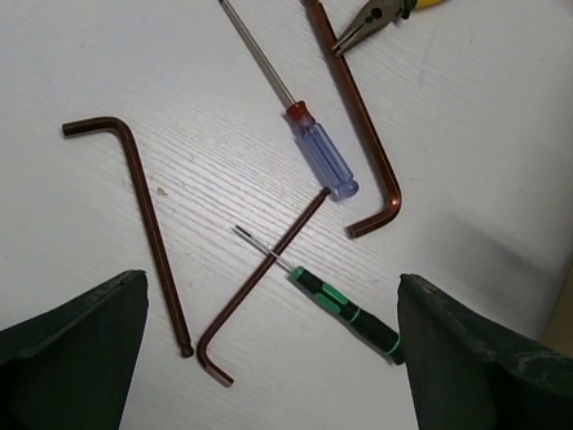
> If the long hex key at (347, 88) slid a bit leftward in the camera's view, would the room between it and the gripper become larger or smaller?
smaller
> If the photo were rotated 90 degrees clockwise, which would be further right: the long hex key at (347, 88) or the blue-handled screwdriver at (330, 166)?
the long hex key
> If I crop the image to keep only what lies left of the gripper, will the long hex key at (347, 88) still be in the crop?
no
